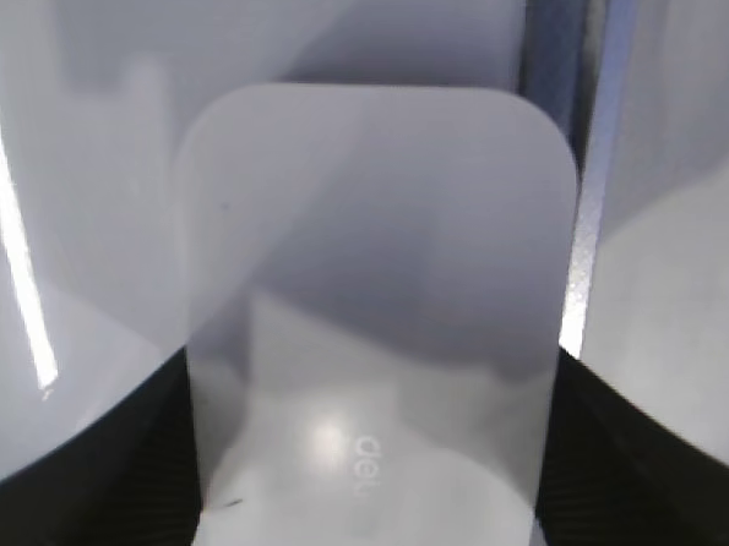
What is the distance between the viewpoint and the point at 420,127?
0.087m

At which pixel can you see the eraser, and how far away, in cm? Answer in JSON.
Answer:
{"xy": [377, 321], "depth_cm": 9.4}

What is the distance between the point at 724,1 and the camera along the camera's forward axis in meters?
0.108

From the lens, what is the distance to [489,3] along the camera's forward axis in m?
0.104

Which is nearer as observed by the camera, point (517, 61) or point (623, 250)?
point (517, 61)

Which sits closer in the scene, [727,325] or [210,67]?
[210,67]

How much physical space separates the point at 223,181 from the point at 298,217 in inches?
0.48

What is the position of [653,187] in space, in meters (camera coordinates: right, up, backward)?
(0.060, 0.018, -0.125)

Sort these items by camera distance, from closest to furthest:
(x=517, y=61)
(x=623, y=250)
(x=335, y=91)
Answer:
(x=335, y=91) < (x=517, y=61) < (x=623, y=250)

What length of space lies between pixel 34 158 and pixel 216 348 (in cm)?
6.0

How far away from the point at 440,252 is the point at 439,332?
0.043 feet

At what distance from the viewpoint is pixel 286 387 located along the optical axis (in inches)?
3.91

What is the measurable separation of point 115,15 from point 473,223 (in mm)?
75

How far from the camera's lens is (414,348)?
0.313 feet

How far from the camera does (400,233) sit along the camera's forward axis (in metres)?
0.090

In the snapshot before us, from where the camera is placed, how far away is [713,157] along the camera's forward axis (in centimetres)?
12.1

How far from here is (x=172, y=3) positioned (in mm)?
107

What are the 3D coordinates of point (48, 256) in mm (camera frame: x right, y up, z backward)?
(-68, 4, -131)
